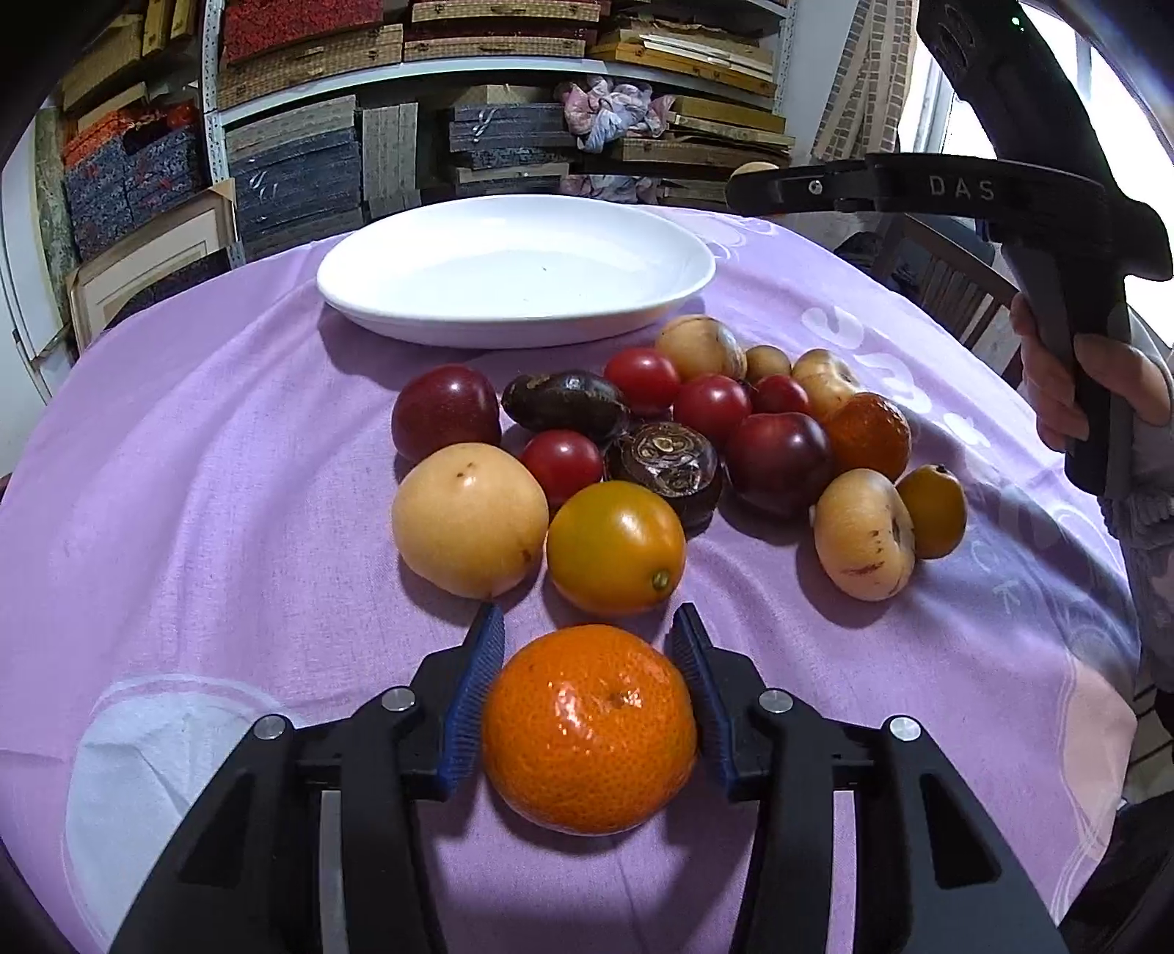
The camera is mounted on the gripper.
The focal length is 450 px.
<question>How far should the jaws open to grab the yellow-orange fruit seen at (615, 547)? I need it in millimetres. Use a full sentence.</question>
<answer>The true width of the yellow-orange fruit seen at (615, 547) is 37 mm.</answer>
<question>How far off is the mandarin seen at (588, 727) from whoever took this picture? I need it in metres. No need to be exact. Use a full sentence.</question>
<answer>The mandarin seen at (588, 727) appears at a camera distance of 0.07 m.</answer>
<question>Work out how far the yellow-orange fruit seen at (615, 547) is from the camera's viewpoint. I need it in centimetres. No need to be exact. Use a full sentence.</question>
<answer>From the lens, the yellow-orange fruit seen at (615, 547) is about 11 cm away.</answer>
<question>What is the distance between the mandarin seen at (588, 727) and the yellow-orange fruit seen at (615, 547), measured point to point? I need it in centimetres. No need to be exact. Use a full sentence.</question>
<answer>distance from the mandarin seen at (588, 727) to the yellow-orange fruit seen at (615, 547) is roughly 5 cm</answer>
